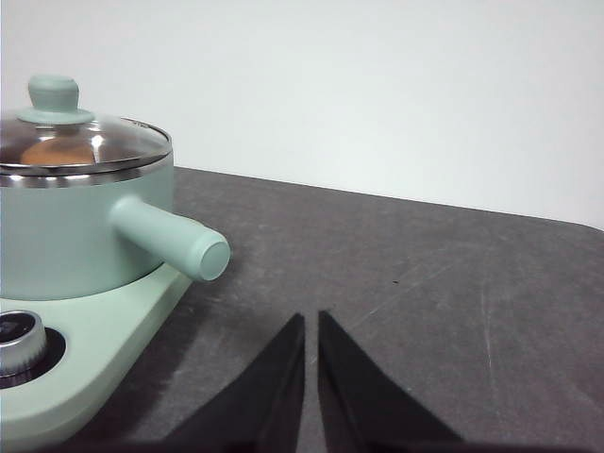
Which is closer to the camera if you compare the potatoes at (57, 152) and the table at (454, 283)?
[1] the potatoes
[2] the table
[1] the potatoes

Given the spot at pixel (370, 384) and the small steamer at (66, 231), return the one farther from the camera.
[1] the spot at pixel (370, 384)
[2] the small steamer at (66, 231)
[2] the small steamer at (66, 231)

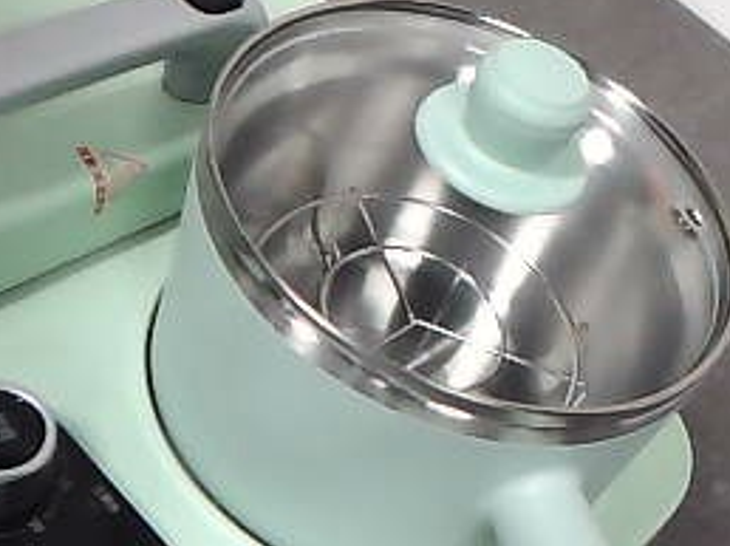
Which is closer to the camera if you compare the spot at pixel (360, 451) and the spot at pixel (281, 24)?
[1] the spot at pixel (281, 24)
[2] the spot at pixel (360, 451)
[2] the spot at pixel (360, 451)

